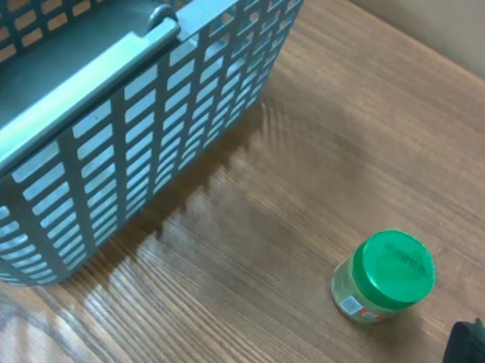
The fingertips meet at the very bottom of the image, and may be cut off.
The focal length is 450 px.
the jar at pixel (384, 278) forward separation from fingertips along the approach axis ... 9.2 in
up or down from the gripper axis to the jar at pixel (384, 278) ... down
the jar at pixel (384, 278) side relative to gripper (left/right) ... right
